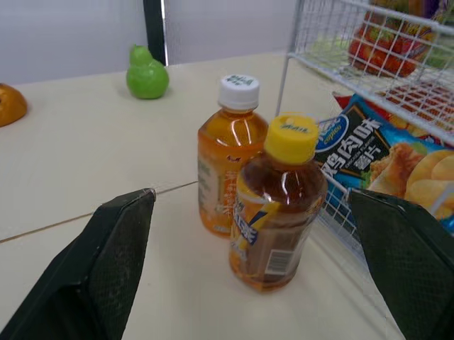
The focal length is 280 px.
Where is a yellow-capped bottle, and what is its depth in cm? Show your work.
Pixel: (277, 205)
Edges: (236, 185), (315, 216)
Span in pixels = √((315 − 236)² + (216 − 185)²) = 85 px
Physical span ≈ 5.7 cm
Distance = focal length × physical span / span in pixels = 280 × 5.7 / 85 = 18.8 cm
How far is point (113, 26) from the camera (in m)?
0.69
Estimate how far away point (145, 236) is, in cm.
9.0
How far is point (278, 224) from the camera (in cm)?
18.3
